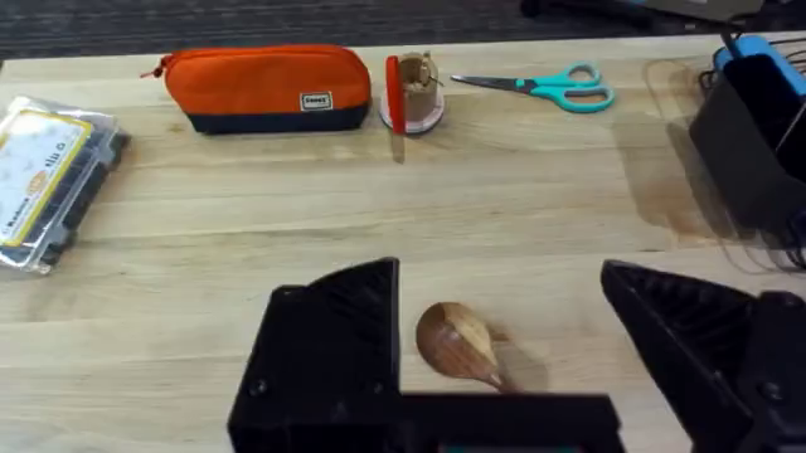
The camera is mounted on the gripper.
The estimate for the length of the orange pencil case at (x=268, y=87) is 23 cm.
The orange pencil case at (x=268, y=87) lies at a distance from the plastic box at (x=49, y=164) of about 26 cm.
